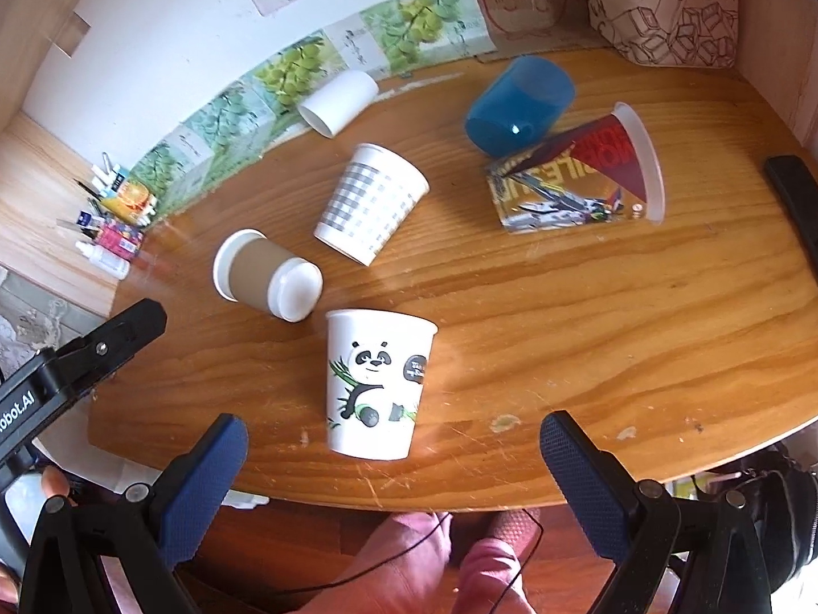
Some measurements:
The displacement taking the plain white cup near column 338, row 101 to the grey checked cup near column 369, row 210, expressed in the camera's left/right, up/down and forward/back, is 4.9 cm right, 17.8 cm down and 10.6 cm back.
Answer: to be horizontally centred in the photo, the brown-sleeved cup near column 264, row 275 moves right.
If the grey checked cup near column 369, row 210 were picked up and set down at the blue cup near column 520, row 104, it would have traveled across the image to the right.
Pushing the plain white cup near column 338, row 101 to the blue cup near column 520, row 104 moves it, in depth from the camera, closer
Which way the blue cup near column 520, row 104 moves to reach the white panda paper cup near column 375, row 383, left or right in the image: left.
